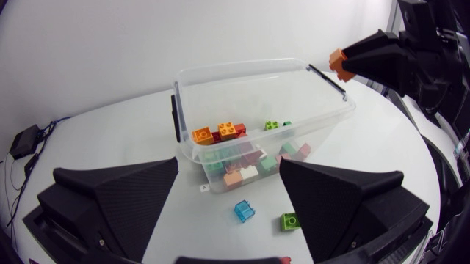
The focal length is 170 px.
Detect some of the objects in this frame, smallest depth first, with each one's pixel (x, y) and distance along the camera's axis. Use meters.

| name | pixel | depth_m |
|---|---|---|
| green toy brick | [230, 152] | 0.166 |
| green toy brick | [217, 167] | 0.213 |
| red toy brick | [252, 158] | 0.223 |
| green toy brick | [288, 221] | 0.234 |
| green toy brick | [286, 147] | 0.240 |
| translucent blue toy brick | [243, 210] | 0.246 |
| green toy brick | [269, 163] | 0.265 |
| white toy brick | [250, 174] | 0.270 |
| red toy brick | [305, 149] | 0.288 |
| red toy brick | [217, 137] | 0.360 |
| clear plastic storage box | [278, 102] | 0.392 |
| green toy brick | [269, 125] | 0.400 |

